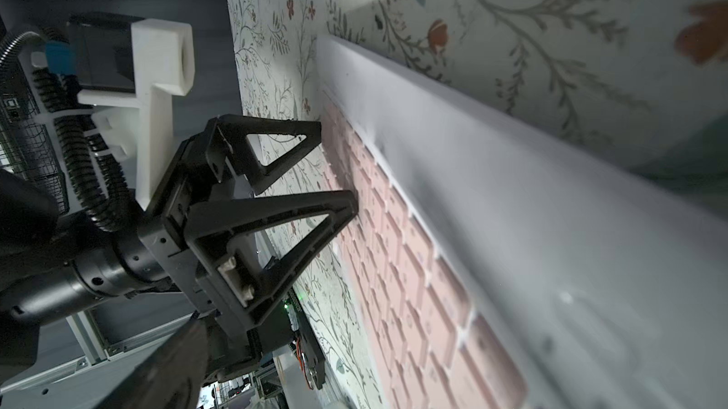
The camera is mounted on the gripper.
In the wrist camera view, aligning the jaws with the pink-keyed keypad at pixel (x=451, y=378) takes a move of 3.8 cm right and 1.9 cm down.
